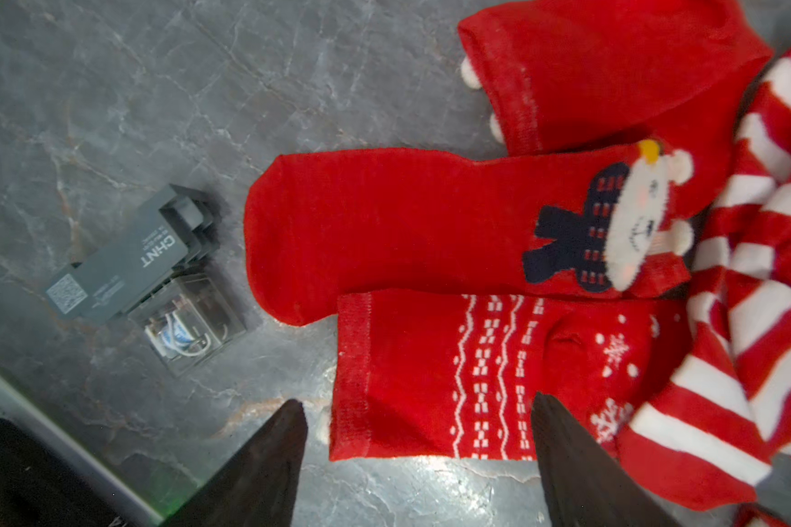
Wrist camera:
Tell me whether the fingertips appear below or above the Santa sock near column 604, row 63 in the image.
In the image, the fingertips are below the Santa sock near column 604, row 63.
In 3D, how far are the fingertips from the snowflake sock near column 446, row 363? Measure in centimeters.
The gap is 5.7cm.
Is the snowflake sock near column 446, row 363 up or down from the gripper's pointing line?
In the tool frame, the vertical direction toward the snowflake sock near column 446, row 363 is down.
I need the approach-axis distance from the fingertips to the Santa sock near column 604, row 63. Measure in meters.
Around 0.109m to go.
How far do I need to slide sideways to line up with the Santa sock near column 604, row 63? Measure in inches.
3.6in to the right to line up with the Santa sock near column 604, row 63.
